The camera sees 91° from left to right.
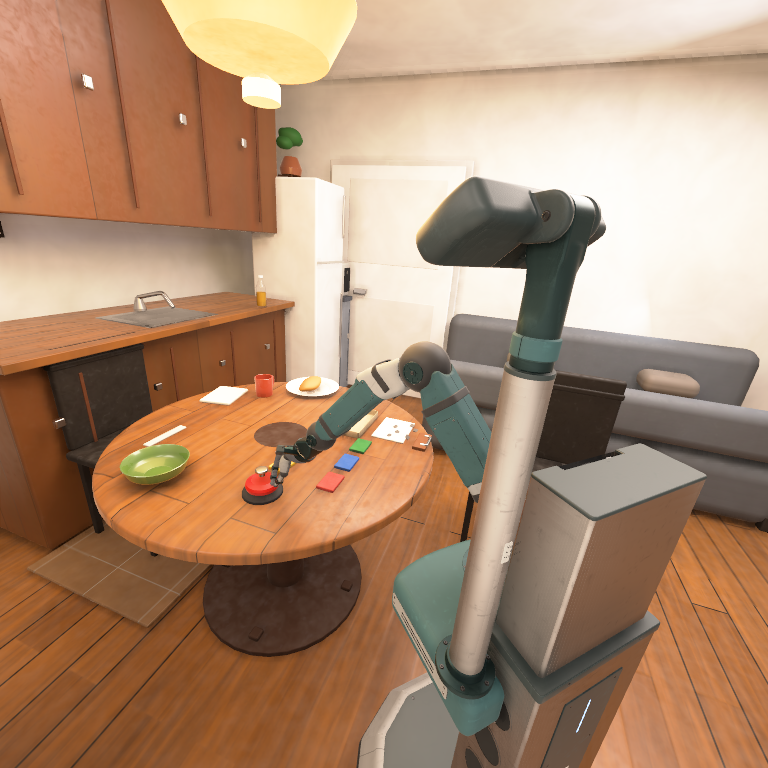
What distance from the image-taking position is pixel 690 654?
58.52 inches

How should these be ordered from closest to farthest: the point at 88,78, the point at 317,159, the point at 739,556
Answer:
the point at 88,78, the point at 739,556, the point at 317,159

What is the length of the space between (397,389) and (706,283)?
3205 millimetres

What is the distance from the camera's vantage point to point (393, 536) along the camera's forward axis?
1972 millimetres

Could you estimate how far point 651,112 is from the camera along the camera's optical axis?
2562mm

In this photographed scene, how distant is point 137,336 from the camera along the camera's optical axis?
5.955 ft

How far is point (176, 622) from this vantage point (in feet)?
4.801

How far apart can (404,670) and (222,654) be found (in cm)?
66.8

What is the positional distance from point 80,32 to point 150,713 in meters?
2.536

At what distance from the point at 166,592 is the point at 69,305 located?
71.99 inches

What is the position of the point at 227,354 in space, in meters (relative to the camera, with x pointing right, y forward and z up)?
(-1.080, 2.573, 0.204)

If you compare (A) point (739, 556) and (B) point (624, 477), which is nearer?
(B) point (624, 477)

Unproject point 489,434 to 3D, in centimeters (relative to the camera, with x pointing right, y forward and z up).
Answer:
(19.6, 69.3, -9.4)

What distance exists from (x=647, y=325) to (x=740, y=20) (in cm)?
178.3

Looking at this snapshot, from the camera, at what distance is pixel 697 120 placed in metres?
2.499

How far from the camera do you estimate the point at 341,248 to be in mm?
3245

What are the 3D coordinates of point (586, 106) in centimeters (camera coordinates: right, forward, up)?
(144.8, 266.5, 198.4)

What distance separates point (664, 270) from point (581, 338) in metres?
0.779

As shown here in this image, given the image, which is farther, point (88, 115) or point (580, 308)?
point (580, 308)

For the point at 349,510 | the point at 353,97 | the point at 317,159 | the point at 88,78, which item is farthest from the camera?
the point at 317,159

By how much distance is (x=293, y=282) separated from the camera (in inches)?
118.59

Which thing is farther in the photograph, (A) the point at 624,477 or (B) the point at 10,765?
(B) the point at 10,765

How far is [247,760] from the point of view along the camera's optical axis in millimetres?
1096
